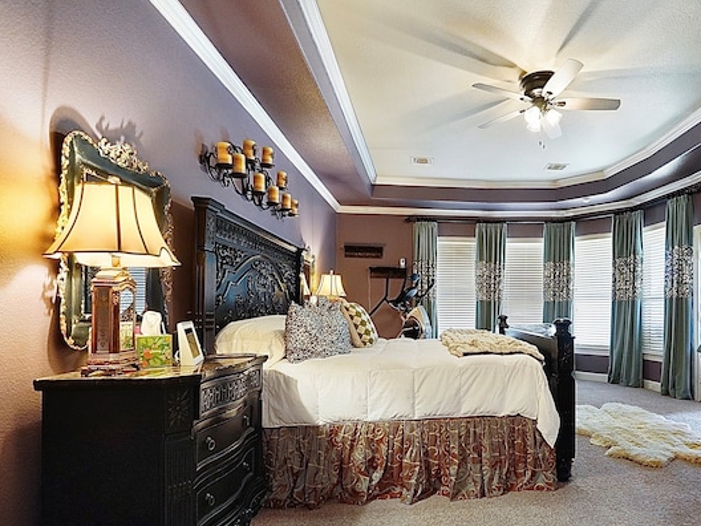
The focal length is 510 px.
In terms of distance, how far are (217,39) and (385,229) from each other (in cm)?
544

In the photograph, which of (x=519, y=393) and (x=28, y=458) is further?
(x=519, y=393)

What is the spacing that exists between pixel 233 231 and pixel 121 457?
1.81 metres

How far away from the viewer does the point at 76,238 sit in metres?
1.64

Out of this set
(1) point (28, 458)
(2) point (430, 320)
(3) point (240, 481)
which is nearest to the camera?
(1) point (28, 458)

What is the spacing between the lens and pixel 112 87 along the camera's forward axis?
6.98 ft

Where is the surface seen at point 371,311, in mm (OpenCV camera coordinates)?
(329, 755, 8034)

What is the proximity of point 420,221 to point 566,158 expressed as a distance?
8.13 feet

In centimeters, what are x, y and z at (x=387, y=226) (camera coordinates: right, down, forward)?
(59, -58, 814)

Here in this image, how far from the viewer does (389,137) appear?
5584 millimetres

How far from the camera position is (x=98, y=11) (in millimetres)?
2023

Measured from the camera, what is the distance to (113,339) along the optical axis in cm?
184

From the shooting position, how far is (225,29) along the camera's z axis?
2808 mm

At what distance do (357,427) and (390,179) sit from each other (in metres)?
4.99

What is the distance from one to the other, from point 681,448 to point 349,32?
3877 millimetres

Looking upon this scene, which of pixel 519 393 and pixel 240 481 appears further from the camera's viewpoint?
pixel 519 393

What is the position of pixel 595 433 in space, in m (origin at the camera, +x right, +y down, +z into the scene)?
(2.05, 1.42, 4.21)

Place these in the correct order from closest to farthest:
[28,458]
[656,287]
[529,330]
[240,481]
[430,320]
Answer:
[28,458] → [240,481] → [529,330] → [656,287] → [430,320]

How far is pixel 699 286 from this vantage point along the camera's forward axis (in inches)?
225

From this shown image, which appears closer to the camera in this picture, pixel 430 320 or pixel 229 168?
pixel 229 168

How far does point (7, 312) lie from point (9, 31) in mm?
845

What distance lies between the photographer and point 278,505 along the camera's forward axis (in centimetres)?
291

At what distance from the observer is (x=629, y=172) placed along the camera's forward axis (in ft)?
20.5
